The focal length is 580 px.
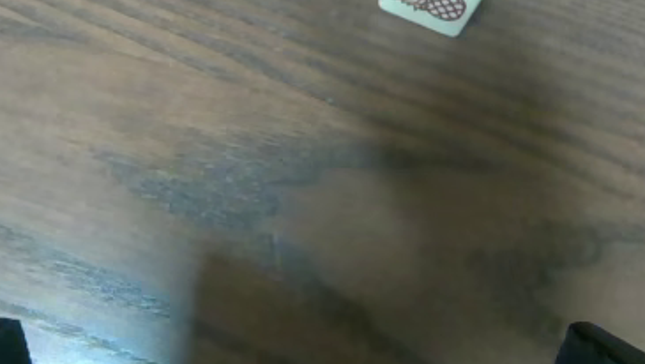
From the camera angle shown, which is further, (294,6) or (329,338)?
(294,6)

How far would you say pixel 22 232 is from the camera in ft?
0.553

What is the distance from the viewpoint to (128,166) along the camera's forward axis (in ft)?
0.577

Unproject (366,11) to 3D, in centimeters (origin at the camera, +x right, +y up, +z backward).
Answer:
(1.5, 5.9, -19.6)

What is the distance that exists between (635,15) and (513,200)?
0.278ft

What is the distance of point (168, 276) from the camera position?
0.556 ft

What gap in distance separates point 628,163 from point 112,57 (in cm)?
17.2

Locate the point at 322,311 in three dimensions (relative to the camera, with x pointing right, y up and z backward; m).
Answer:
(0.000, -0.038, -0.171)

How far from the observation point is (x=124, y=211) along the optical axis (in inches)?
6.80

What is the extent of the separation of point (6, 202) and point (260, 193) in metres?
0.078

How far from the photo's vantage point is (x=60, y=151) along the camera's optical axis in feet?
0.575

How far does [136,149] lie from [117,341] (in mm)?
58

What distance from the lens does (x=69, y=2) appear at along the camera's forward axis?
0.614 ft

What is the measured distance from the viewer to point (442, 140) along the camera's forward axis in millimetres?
187

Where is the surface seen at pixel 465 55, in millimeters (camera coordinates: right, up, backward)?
(48, 43, -195)

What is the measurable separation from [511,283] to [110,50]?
0.483ft

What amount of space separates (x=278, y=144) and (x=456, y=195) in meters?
0.058

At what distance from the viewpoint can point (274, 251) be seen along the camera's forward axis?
17.4 centimetres

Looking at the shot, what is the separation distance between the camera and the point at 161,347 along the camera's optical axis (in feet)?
0.541
